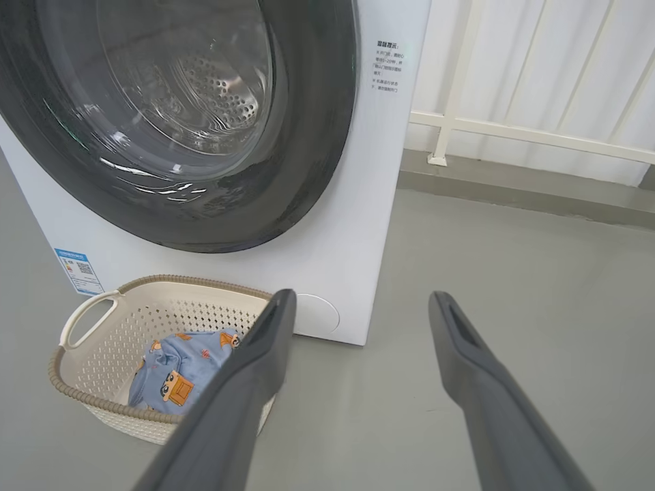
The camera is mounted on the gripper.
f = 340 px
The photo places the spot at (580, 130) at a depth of 1.06m.
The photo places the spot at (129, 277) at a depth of 0.62m.
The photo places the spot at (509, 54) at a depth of 0.98m.
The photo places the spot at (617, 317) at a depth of 0.72m.
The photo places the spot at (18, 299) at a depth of 0.68m.
